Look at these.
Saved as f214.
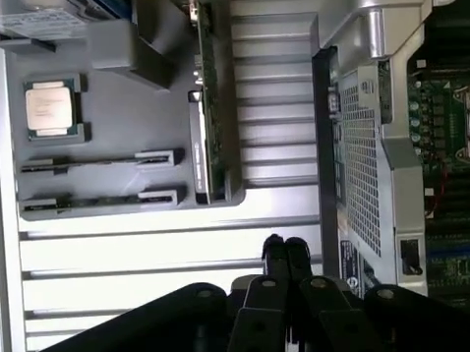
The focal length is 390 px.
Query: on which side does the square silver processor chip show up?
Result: left
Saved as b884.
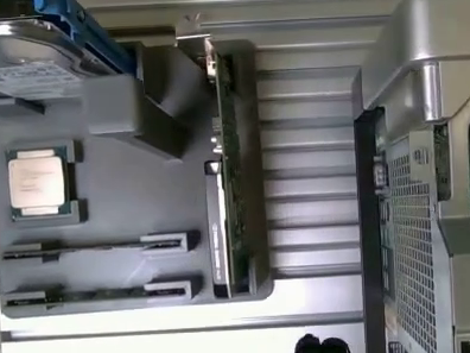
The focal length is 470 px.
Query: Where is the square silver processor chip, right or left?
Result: left
